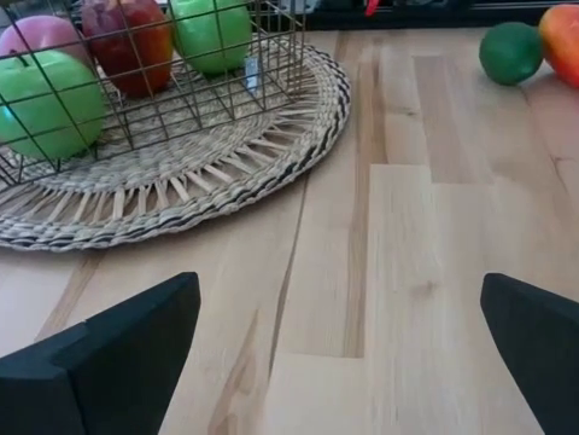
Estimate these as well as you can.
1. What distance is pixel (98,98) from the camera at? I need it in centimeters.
30.9 cm, roughly.
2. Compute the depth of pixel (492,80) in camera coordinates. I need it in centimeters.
Estimated at 36.0 cm.
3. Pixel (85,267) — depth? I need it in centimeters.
24.4 cm.
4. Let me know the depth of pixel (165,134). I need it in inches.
Maybe 13.0 in.
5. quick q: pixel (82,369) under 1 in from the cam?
Nope
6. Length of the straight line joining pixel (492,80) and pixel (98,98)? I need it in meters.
Somewhere around 0.347 m.
